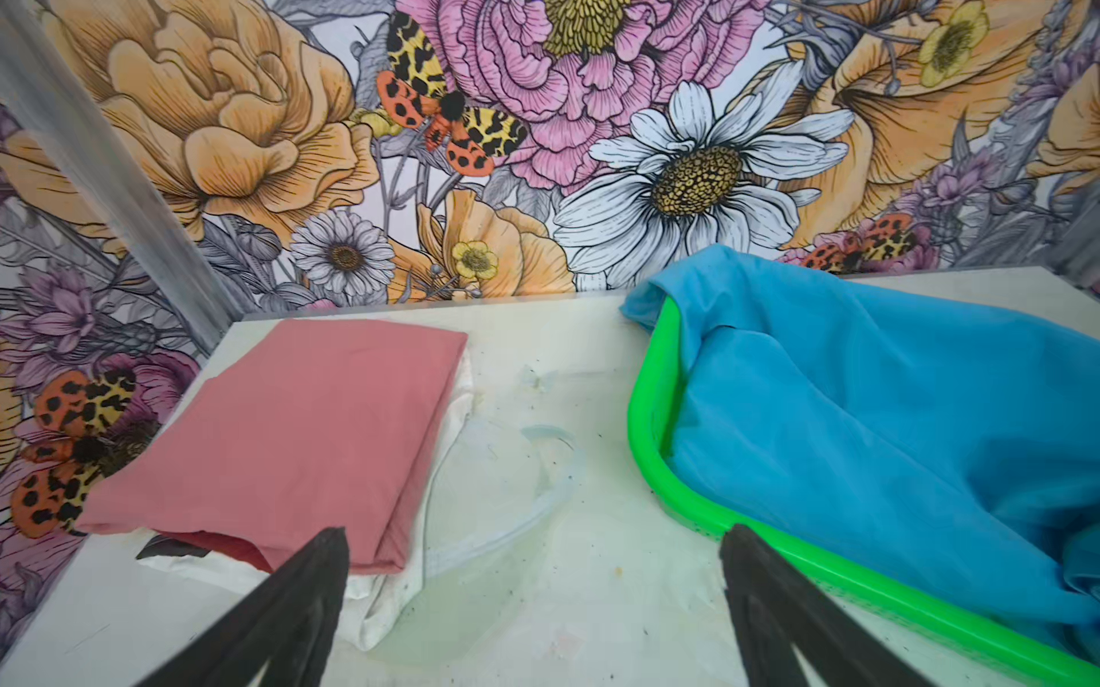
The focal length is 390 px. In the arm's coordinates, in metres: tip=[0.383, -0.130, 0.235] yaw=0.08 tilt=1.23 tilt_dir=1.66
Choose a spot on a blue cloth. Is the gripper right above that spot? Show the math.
Blue cloth: at (888, 421)
Going straight down, the gripper lands at: (546, 659)
Gap right in the picture ≈ 0.318 m
Gap up in the picture ≈ 0.157 m
Picture right, in the arm's axes = (cos(yaw), sin(yaw)) = (cos(0.08), sin(0.08)) = (0.997, 0.080)
Picture up, in the arm's axes = (-sin(yaw), cos(yaw)) = (-0.080, 0.997)
Move = gap right × picture right + gap up × picture up = 0.318 × (0.997, 0.080) + 0.157 × (-0.080, 0.997) = (0.304, 0.182) m
Goal = tip + move = (0.383, -0.130) + (0.304, 0.182) = (0.687, 0.052) m
Distance to move = √(0.304² + 0.182²) = 0.354 m
Lined up (within 0.02 m)? 0.354 ≥ 0.02, so no
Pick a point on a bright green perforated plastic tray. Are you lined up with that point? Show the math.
Bright green perforated plastic tray: at (983, 640)
Going straight down, the gripper lands at: (546, 659)
Gap right in the picture ≈ 0.224 m
Gap up in the picture ≈ -0.002 m
Picture right, in the arm's axes = (cos(yaw), sin(yaw)) = (cos(0.08), sin(0.08)) = (0.997, 0.080)
Picture up, in the arm's axes = (-sin(yaw), cos(yaw)) = (-0.080, 0.997)
Move = gap right × picture right + gap up × picture up = 0.224 × (0.997, 0.080) + (-0.002) × (-0.080, 0.997) = (0.223, 0.016) m
Goal = tip + move = (0.383, -0.130) + (0.223, 0.016) = (0.606, -0.114) m
Distance to move = √(0.223² + 0.016²) = 0.224 m
Lined up (within 0.02 m)? 0.224 ≥ 0.02, so no
